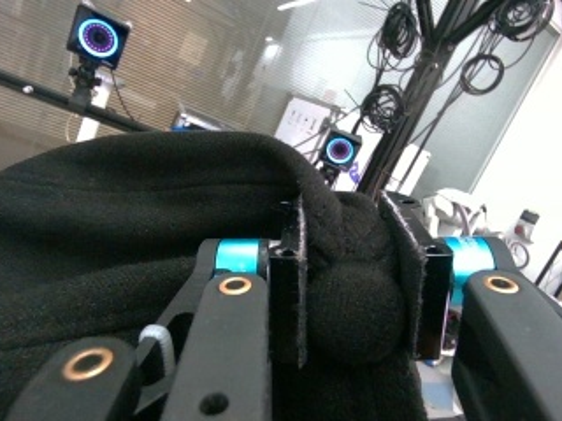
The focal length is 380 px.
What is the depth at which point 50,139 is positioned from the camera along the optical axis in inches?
95.18

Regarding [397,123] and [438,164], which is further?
[438,164]

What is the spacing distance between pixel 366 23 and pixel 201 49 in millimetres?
1128

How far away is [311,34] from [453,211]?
162.2 centimetres

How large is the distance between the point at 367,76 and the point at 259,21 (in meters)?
0.865

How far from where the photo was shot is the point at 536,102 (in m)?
3.221

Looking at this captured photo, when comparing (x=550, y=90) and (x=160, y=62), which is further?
(x=550, y=90)

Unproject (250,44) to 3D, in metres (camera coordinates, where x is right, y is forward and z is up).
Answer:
(-0.186, 2.350, 1.019)

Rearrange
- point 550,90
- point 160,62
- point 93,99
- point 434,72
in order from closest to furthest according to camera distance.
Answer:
1. point 93,99
2. point 434,72
3. point 160,62
4. point 550,90

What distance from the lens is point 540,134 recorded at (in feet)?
10.263

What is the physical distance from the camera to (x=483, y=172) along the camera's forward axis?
343.7cm

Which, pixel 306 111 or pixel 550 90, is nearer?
pixel 306 111

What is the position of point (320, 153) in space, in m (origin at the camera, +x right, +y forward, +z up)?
(0.150, 1.430, 0.214)

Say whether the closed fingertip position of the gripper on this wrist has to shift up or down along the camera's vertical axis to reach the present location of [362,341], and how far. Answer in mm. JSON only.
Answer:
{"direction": "down", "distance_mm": 23}

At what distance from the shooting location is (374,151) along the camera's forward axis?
1499 millimetres

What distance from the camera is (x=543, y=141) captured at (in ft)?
10.156

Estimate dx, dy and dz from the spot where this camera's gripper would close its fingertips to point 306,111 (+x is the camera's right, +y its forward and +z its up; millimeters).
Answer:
(157, 2423, 667)

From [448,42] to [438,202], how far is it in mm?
1583

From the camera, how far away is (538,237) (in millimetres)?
2962

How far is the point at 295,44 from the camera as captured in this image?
2441 millimetres

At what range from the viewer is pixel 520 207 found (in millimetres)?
3111

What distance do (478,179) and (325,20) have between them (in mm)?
2075

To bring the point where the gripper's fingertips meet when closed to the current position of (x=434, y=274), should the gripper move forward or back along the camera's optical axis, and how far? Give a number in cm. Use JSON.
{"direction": "back", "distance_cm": 3.1}

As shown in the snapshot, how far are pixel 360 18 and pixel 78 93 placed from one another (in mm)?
1999

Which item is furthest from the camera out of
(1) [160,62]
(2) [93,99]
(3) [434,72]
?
(1) [160,62]

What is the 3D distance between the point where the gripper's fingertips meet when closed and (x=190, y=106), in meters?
2.437

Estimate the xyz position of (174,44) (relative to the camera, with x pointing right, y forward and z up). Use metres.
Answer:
(-0.603, 2.207, 0.947)
